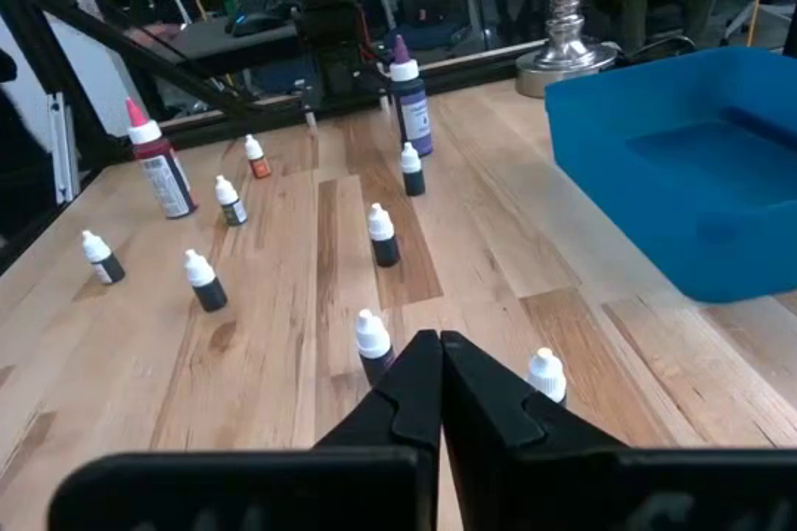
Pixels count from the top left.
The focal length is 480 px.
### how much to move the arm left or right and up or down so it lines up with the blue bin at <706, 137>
0.272m to the right, 0.014m up

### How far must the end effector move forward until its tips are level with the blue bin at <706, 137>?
around 0.350m

